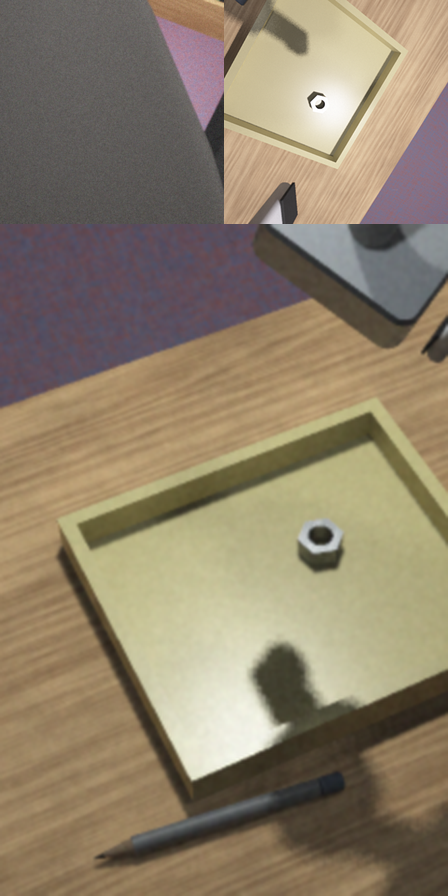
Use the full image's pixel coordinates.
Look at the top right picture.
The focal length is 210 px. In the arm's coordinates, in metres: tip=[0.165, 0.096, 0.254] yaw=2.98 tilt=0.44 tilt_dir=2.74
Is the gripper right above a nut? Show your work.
Nut: pixel (320, 108)
Spot straight below the gripper: (318, 112)
Error right in the picture ≈ 0.003 m
Error up in the picture ≈ 0.004 m
Picture right, in the arm's axes = (cos(yaw), sin(yaw)) = (cos(2.98), sin(2.98)) = (-0.987, 0.161)
Picture up, in the arm's axes = (-sin(yaw), cos(yaw)) = (-0.161, -0.987)
Move = error right × picture right + error up × picture up = 0.003 × (-0.987, 0.161) + 0.004 × (-0.161, -0.987) = (-0.004, -0.003) m
Goal = tip + move = (0.165, 0.096) + (-0.004, -0.003) = (0.161, 0.093) m
Distance to move = √((-0.004)² + (-0.003)²) = 0.005 m
Lined up (within 0.02 m)? 0.005 < 0.02, so yes
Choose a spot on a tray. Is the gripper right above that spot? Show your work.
Tray: pixel (303, 69)
Spot straight below the gripper: (318, 112)
Error right in the picture ≈ -0.011 m
Error up in the picture ≈ 0.049 m
Picture right, in the arm's axes = (cos(yaw), sin(yaw)) = (cos(2.98), sin(2.98)) = (-0.987, 0.161)
Picture up, in the arm's axes = (-sin(yaw), cos(yaw)) = (-0.161, -0.987)
Move = error right × picture right + error up × picture up = -0.011 × (-0.987, 0.161) + 0.049 × (-0.161, -0.987) = (0.003, -0.050) m
Goal = tip + move = (0.165, 0.096) + (0.003, -0.050) = (0.168, 0.046) m
Distance to move = √(0.003² + (-0.050)²) = 0.050 m
Lined up (within 0.02 m)? 0.050 ≥ 0.02, so no
